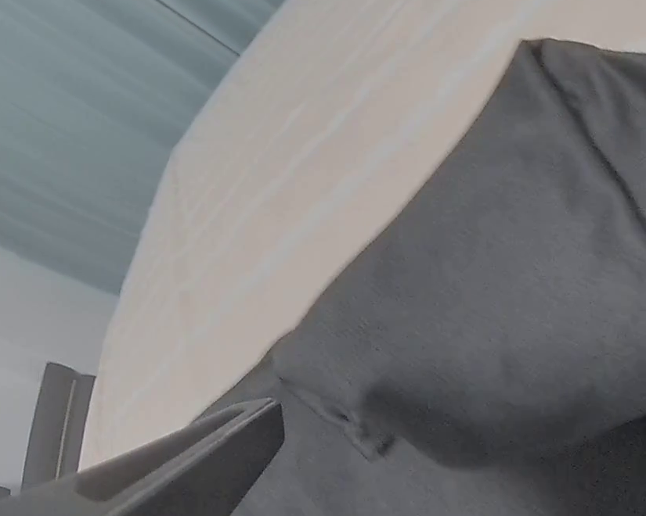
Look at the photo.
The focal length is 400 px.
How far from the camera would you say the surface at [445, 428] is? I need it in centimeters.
11.3
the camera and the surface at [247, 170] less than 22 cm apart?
no
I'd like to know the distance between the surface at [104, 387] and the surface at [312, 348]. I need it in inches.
28.5
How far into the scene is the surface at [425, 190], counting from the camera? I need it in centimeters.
15.3
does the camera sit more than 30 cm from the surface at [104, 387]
yes
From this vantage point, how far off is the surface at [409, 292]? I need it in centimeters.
13.4
